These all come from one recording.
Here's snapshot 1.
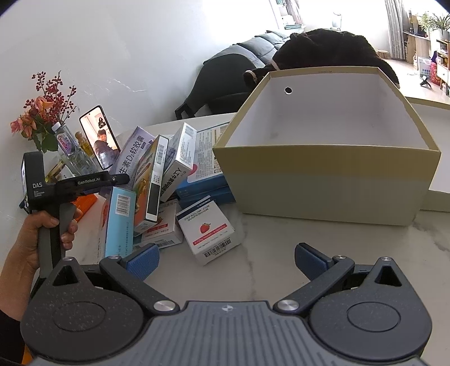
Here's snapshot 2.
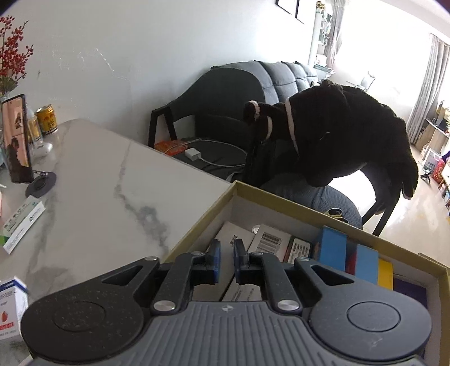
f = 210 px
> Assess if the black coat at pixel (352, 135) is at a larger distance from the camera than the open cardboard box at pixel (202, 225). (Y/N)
Y.
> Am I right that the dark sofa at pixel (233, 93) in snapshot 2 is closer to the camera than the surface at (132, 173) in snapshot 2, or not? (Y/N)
N.
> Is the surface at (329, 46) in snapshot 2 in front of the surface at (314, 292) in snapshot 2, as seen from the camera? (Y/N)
N.
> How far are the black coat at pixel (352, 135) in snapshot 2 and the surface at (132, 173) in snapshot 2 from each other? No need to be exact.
It's about 0.69 m.
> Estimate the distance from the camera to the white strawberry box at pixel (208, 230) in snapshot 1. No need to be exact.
0.26 m from the camera.
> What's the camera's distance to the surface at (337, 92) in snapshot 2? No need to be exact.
Roughly 0.63 m from the viewpoint.
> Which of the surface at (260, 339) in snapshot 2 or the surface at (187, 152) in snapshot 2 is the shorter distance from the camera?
The surface at (260, 339) in snapshot 2 is nearer.
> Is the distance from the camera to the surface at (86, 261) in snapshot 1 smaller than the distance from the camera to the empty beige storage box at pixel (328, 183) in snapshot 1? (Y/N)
N.
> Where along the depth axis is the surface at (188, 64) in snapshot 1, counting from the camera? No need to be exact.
1.14 m, roughly.
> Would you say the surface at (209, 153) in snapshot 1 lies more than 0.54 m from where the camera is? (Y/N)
N.
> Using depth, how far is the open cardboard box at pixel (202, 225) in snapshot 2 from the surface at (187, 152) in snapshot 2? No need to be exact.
It's about 0.87 m.
